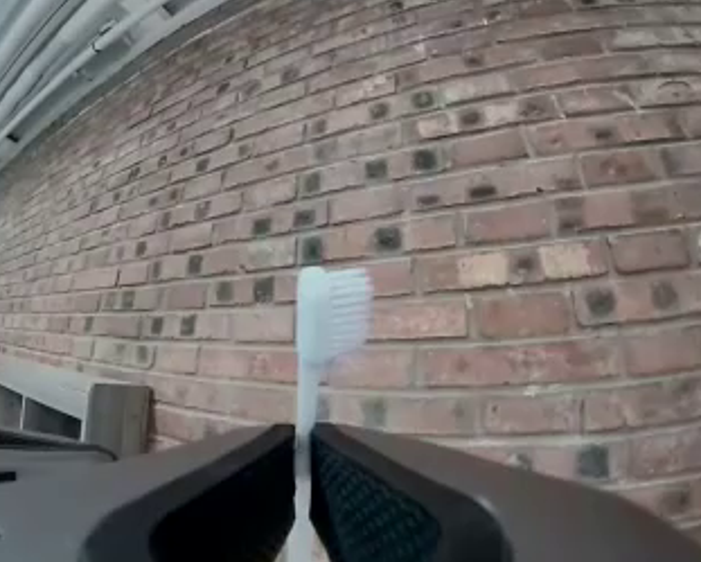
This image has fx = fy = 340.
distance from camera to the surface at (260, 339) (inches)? 19.9 in
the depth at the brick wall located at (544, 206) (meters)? 0.415 m
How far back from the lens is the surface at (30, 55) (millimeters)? 890 mm
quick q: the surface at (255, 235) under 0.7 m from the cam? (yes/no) yes
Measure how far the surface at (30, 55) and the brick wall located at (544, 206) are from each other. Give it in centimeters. 186.0 cm
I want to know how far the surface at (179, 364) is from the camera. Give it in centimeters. 54.7 cm
